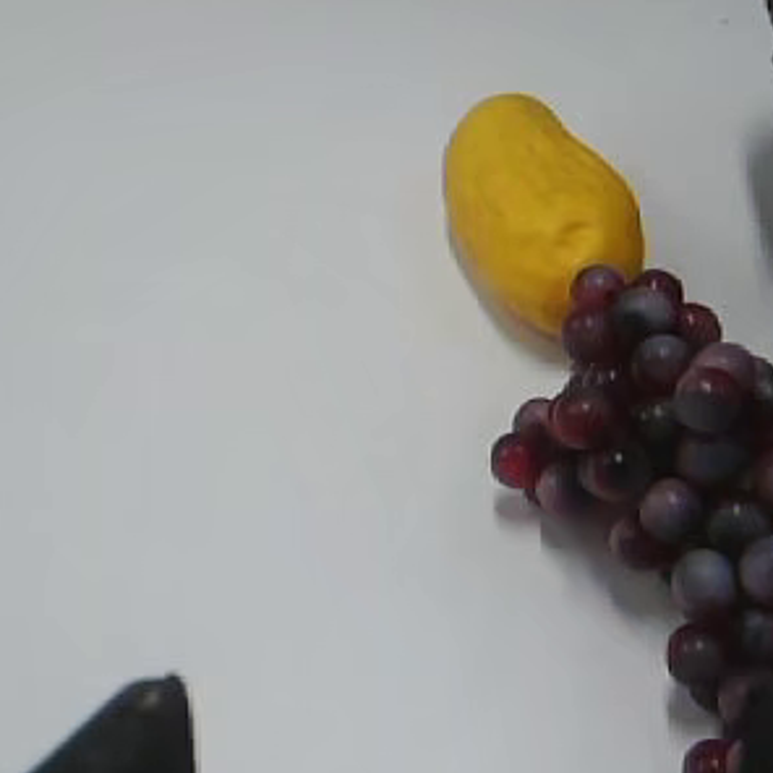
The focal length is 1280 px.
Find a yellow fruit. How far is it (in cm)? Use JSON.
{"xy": [536, 207], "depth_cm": 44.9}
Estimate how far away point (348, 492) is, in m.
0.422
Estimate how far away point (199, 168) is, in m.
0.535
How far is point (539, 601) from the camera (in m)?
0.394
